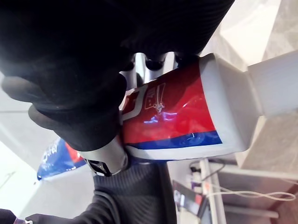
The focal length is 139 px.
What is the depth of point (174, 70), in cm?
8.3
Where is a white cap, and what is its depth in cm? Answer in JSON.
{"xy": [274, 84], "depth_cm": 6.8}
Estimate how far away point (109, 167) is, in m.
0.09
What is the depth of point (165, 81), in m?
0.08
